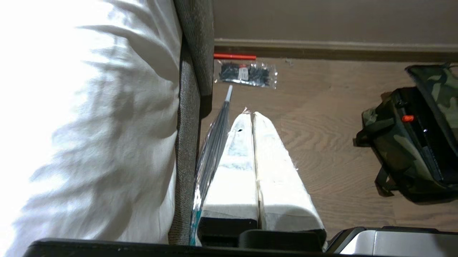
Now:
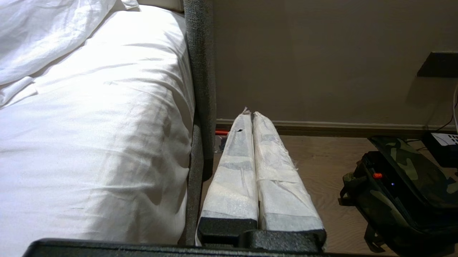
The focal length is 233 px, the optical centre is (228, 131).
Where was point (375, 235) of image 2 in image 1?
[387, 179]
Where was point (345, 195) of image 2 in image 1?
[363, 137]
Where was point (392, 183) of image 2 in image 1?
[424, 129]
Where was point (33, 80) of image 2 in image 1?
out of view
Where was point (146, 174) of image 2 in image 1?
[85, 221]
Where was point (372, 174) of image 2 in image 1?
[401, 117]
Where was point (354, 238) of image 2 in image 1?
[363, 182]
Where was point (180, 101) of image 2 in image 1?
[149, 48]
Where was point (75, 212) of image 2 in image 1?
out of view
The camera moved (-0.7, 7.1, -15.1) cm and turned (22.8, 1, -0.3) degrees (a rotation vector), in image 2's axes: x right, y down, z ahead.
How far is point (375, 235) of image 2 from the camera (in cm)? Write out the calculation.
In image 1: (387, 179)
Lens distortion: small
Without the rotation = (387, 179) rotated by (-22.8, -1, 0.3) degrees = (409, 290)
Parallax in y = 290 - 235 = 55 px
Pixels from centre = 290 - 131 = 159 px
Depth = (focal length × move down - pixels from centre × move ahead) / parallax = (233 × 7.1 - 159 × (-15.1)) / 55 = (1654.3 - (-2400.9)) / 55 = 4055.2 / 55 = 73.7 cm
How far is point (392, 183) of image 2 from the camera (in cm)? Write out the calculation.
In image 1: (424, 129)
Lens distortion: small
Without the rotation = (424, 129) rotated by (-22.8, -1, 0.3) degrees = (432, 227)
Parallax in y = 227 - 183 = 44 px
Pixels from centre = 227 - 131 = 96 px
Depth = (focal length × move down - pixels from centre × move ahead) / parallax = (233 × 7.1 - 96 × (-15.1)) / 44 = (1654.3 - (-1449.6)) / 44 = 3103.9 / 44 = 70.5 cm
